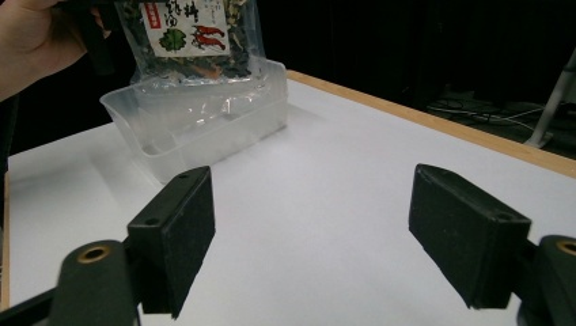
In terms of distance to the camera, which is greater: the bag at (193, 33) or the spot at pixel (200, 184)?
the bag at (193, 33)
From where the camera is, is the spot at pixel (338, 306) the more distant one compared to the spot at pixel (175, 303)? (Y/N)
Y
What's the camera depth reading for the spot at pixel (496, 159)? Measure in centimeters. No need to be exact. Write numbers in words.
thirty-six centimetres
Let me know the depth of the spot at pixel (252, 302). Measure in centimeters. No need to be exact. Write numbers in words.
twenty-four centimetres
